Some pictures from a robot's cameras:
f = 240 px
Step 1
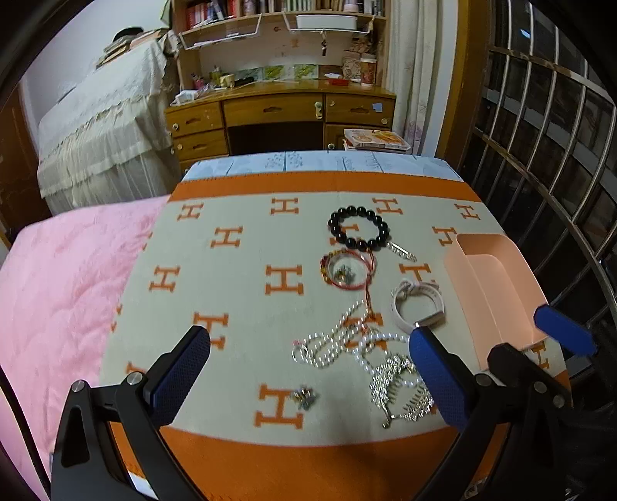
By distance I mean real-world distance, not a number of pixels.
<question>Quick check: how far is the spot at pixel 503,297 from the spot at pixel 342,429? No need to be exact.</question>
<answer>0.28m</answer>
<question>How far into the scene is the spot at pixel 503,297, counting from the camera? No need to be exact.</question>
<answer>0.25m</answer>
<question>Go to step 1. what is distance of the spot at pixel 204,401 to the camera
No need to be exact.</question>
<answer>0.19m</answer>
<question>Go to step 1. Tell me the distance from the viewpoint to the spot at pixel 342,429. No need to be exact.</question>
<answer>0.18m</answer>
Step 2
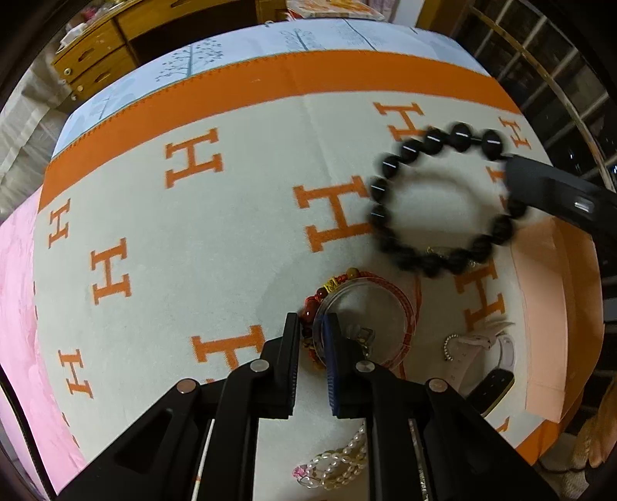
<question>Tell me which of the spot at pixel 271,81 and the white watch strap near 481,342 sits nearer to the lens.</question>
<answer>the white watch strap near 481,342</answer>
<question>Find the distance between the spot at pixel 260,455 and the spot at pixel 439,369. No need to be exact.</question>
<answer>0.13m</answer>
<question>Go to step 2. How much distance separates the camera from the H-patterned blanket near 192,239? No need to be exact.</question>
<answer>0.14m</answer>
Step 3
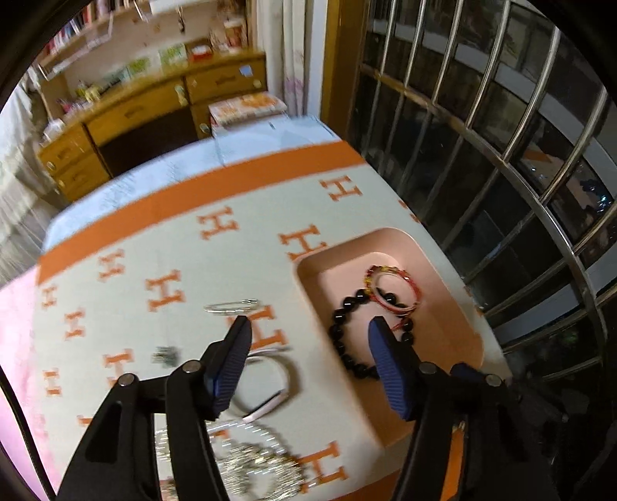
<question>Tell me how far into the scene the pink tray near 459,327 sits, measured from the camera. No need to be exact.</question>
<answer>0.19m</answer>
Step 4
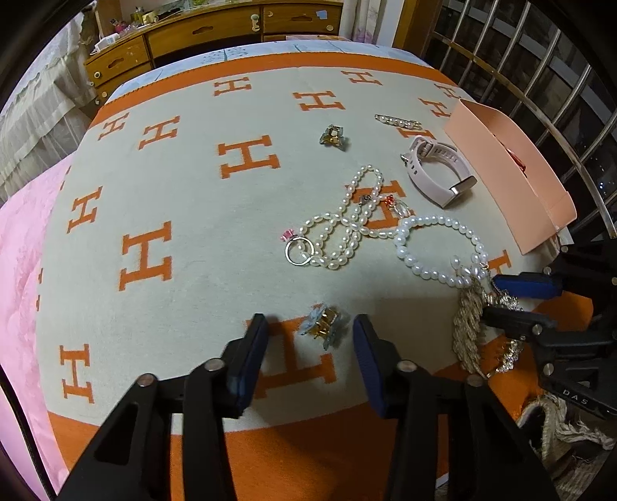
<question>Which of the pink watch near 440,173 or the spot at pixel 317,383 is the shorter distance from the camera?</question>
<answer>the spot at pixel 317,383</answer>
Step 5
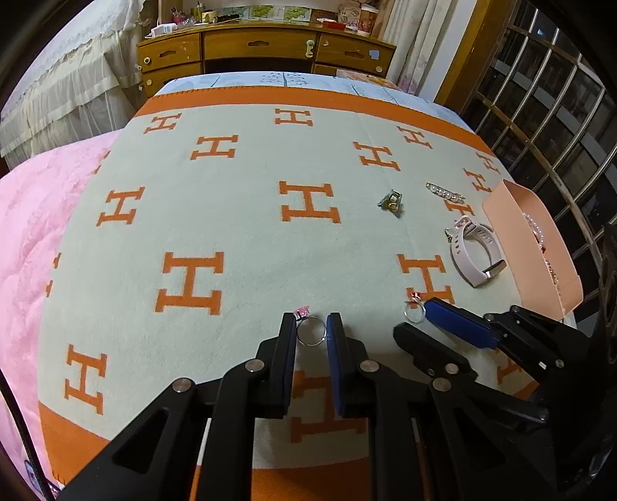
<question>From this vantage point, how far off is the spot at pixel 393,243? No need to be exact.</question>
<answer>0.18m</answer>
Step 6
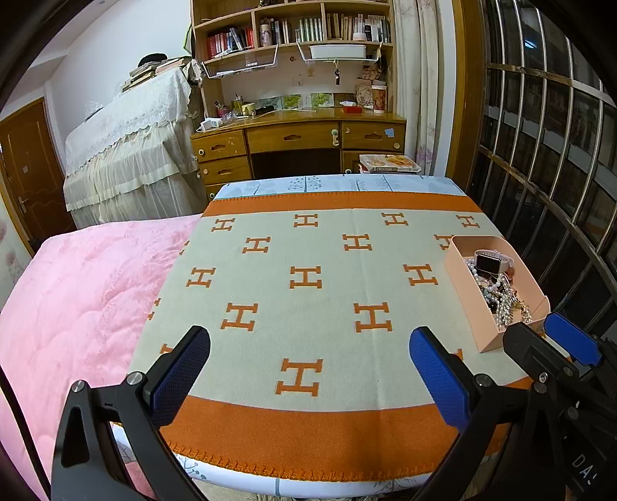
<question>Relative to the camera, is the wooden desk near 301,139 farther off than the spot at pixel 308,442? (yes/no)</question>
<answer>yes</answer>
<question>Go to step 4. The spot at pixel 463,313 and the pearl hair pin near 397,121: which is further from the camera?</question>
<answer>the pearl hair pin near 397,121</answer>
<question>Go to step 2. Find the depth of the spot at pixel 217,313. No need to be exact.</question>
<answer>0.13m</answer>
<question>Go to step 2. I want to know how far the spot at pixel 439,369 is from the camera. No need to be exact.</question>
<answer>0.13m</answer>
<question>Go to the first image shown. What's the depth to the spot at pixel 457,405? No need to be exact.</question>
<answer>0.06m</answer>
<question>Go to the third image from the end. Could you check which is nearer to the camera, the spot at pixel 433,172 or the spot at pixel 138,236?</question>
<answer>the spot at pixel 138,236</answer>
